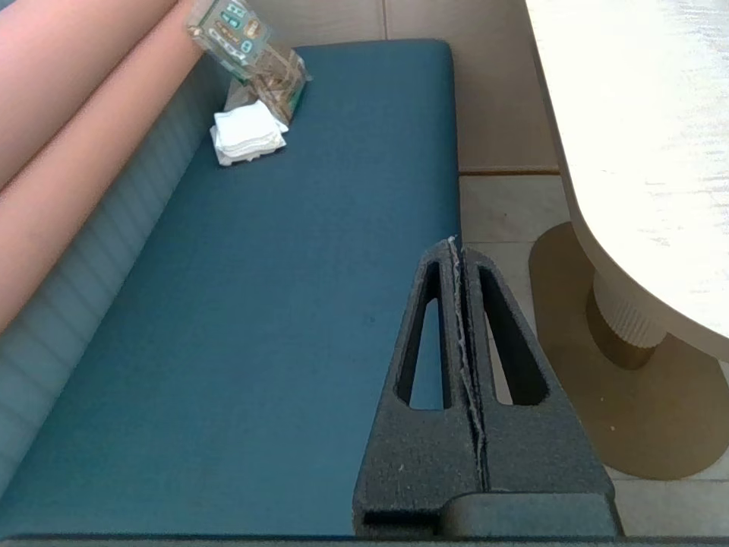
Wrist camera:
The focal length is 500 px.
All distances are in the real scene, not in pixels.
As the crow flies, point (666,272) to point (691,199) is 86 mm.
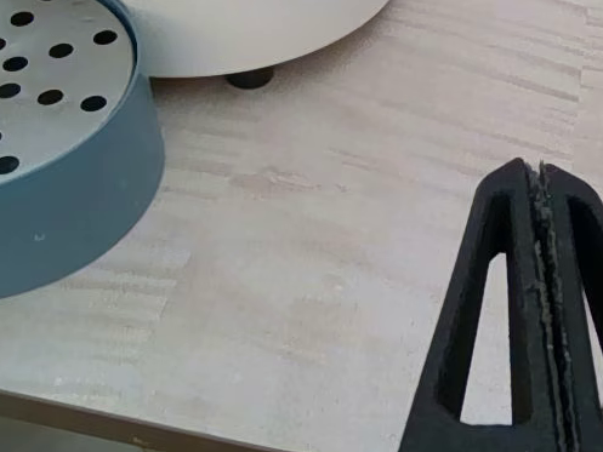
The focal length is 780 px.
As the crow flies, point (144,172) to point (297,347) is 85 mm.
